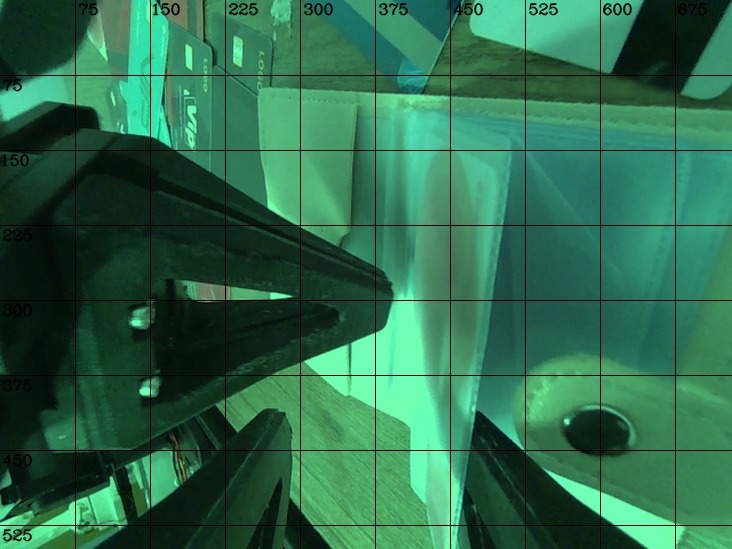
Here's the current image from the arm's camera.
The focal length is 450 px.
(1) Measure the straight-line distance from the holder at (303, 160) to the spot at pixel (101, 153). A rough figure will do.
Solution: 7 centimeters
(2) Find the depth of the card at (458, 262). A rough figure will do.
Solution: 9 centimeters
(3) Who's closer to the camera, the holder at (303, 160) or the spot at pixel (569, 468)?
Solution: the spot at pixel (569, 468)
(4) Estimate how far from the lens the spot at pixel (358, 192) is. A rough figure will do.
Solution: 14 centimeters
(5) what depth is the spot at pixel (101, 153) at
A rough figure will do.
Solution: 10 centimeters
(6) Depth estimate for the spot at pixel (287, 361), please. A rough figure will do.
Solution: 12 centimeters
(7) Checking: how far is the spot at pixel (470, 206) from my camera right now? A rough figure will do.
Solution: 9 centimeters
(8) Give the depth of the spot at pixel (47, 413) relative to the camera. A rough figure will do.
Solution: 10 centimeters
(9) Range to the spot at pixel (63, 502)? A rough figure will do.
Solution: 38 centimeters
